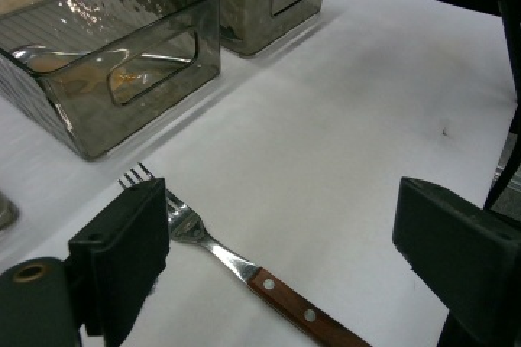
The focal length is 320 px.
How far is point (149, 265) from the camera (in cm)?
8.4
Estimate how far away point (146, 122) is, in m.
0.25
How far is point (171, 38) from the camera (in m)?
0.23
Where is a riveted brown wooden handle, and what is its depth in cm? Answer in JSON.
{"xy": [314, 321], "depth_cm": 16.2}
